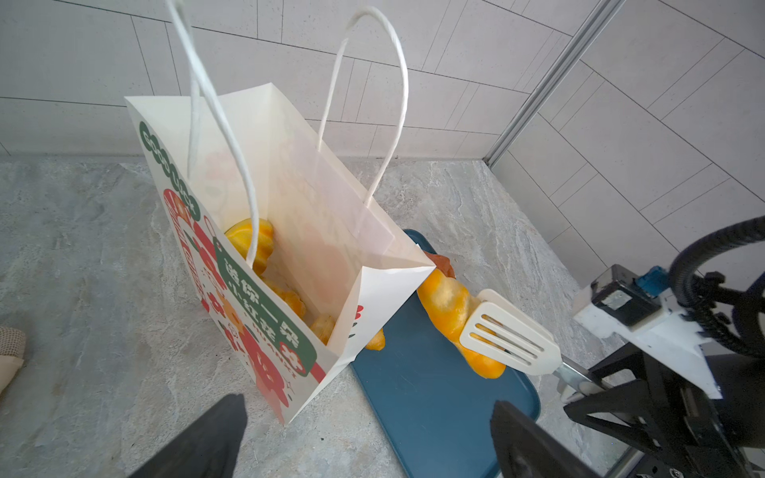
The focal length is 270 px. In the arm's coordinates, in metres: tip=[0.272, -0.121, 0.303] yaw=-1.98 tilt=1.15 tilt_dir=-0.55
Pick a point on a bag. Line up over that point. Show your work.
Bag: pixel (346, 257)
Where the gripper would land: (289, 458)
Offset right in the picture ≈ 0.015 m
Offset up in the picture ≈ 0.148 m
Picture right, in the arm's axes = (cos(yaw), sin(yaw)) = (cos(-1.98), sin(-1.98)) = (-0.398, -0.917)
Picture up, in the arm's axes = (-sin(yaw), cos(yaw)) = (0.917, -0.398)
Move = offset right · picture right + offset up · picture up = 0.015 · (-0.398, -0.917) + 0.148 · (0.917, -0.398) = (0.130, -0.073) m
New position = tip + move = (0.272, -0.121) + (0.130, -0.073) = (0.402, -0.194) m
Distance to move = √(0.130² + (-0.073)²) = 0.149 m
Lined up already (within 0.02 m)? 0.149 ≥ 0.02, so no
